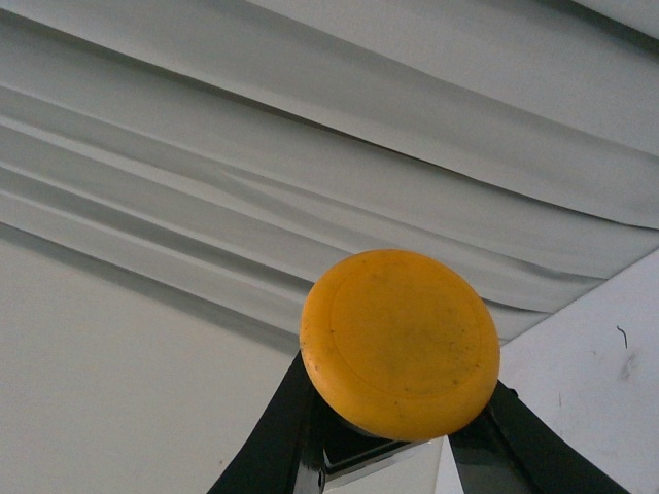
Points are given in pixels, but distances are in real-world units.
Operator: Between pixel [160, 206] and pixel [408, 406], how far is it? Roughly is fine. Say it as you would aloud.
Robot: sixty-one centimetres
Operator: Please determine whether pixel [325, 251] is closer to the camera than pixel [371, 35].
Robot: no
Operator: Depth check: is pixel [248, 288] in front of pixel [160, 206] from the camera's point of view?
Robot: no
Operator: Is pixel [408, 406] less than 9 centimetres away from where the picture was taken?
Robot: yes
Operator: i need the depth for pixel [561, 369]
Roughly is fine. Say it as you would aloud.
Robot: fifty-six centimetres
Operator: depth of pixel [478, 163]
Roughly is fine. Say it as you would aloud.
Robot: forty centimetres
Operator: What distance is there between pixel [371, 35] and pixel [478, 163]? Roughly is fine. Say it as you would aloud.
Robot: sixteen centimetres
